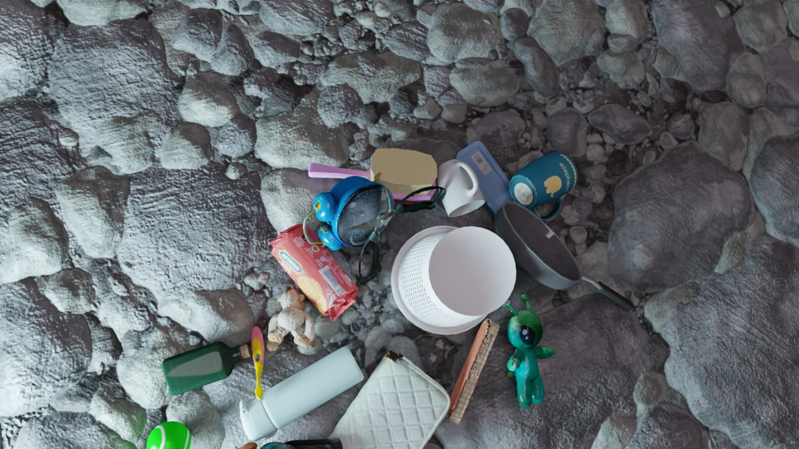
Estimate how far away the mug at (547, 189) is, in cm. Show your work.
Edge pixels: (562, 153), (526, 208)
Actual size across the view ~ 11.7 cm
Size in pixels = sqrt((562 - 526)**2 + (208 - 153)**2) = 66 px
Focal length ~ 570 px
Distance from the camera = focal length * actual size / size in pixels = 570 * 11.7 / 66 = 101.0 cm
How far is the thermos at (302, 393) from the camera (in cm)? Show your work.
Edge pixels: (242, 426), (358, 364)
Actual size across the view ~ 21.6 cm
Size in pixels = sqrt((358 - 242)**2 + (426 - 364)**2) = 132 px
Distance from the camera = focal length * actual size / size in pixels = 570 * 21.6 / 132 = 93.3 cm
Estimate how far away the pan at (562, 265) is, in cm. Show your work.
Edge pixels: (509, 201), (628, 310)
Actual size across the view ~ 27.8 cm
Size in pixels = sqrt((628 - 509)**2 + (310 - 201)**2) = 161 px
Distance from the camera = focal length * actual size / size in pixels = 570 * 27.8 / 161 = 98.4 cm
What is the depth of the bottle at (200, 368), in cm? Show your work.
Edge pixels: (164, 379), (249, 351)
Actual size across the view ~ 14.5 cm
Size in pixels = sqrt((249 - 164)**2 + (379 - 351)**2) = 89 px
Distance from the camera = focal length * actual size / size in pixels = 570 * 14.5 / 89 = 92.9 cm
